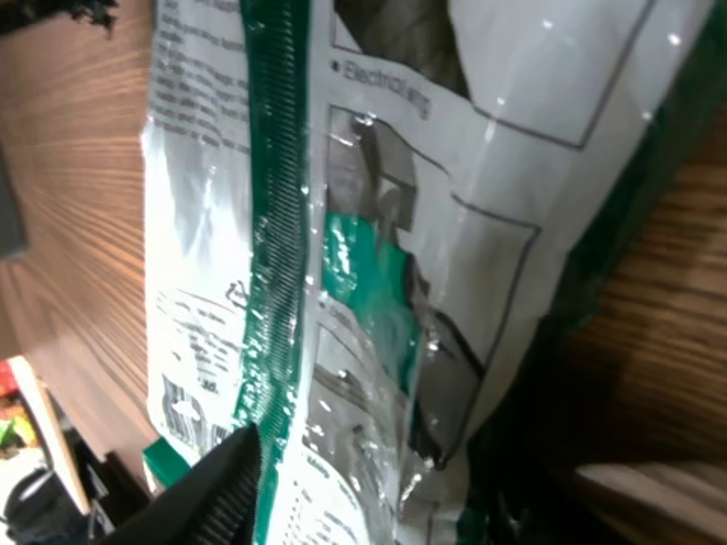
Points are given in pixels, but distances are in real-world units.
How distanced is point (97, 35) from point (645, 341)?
0.616 ft

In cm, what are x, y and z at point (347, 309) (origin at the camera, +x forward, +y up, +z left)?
(9.6, -0.7, 0.3)

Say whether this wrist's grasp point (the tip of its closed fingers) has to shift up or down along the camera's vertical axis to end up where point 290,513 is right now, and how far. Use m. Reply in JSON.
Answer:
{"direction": "down", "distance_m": 0.031}

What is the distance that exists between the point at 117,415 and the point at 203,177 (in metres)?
0.30

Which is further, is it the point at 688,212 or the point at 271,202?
the point at 271,202

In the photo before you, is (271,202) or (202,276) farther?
(202,276)

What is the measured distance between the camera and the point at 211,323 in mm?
140

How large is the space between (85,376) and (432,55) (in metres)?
0.42

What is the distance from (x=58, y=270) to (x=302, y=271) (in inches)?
12.30

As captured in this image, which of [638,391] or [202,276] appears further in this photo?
[202,276]

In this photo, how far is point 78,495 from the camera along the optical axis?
195.4 centimetres

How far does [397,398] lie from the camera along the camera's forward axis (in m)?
0.08

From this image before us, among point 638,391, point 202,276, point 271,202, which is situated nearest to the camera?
point 638,391

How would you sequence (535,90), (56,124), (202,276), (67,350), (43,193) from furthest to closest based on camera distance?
(67,350)
(43,193)
(56,124)
(202,276)
(535,90)

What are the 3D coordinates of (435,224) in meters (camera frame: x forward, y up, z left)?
(0.065, 0.006, -0.010)

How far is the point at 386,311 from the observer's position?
0.267 ft

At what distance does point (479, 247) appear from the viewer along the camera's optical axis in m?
0.06

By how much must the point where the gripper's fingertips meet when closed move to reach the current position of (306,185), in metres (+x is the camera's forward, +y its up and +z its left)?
(0.001, 0.052, 0.012)

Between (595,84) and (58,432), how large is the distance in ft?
7.56

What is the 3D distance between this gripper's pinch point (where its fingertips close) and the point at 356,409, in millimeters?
9

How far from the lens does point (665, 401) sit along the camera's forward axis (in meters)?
0.07

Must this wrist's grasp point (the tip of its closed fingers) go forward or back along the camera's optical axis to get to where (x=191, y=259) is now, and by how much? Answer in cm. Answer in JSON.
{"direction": "forward", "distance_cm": 4.4}

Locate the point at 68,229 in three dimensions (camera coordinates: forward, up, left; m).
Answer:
(0.283, 0.025, 0.170)

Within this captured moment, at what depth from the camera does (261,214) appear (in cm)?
11.1

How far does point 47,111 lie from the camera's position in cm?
24.0

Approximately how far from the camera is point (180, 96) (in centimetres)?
12.1

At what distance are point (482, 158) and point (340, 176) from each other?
0.04 metres
